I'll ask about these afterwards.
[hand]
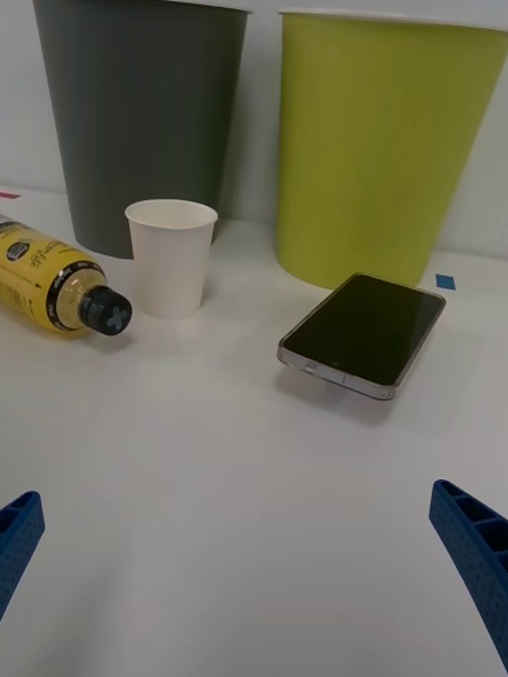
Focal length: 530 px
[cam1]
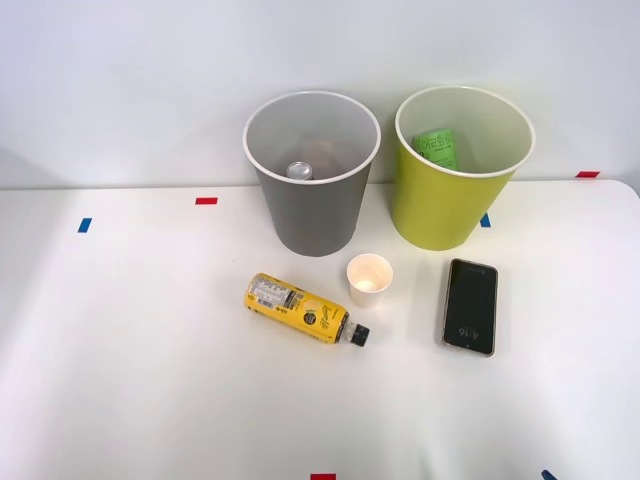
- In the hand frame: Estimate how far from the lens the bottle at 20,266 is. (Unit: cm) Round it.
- 37 cm.
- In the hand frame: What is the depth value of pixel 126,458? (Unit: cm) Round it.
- 29 cm.
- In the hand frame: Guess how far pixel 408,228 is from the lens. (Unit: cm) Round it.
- 48 cm.
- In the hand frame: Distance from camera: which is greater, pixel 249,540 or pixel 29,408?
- Pixel 29,408.
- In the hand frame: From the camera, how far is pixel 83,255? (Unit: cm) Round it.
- 38 cm.
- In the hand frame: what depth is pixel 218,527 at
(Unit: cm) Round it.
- 26 cm.
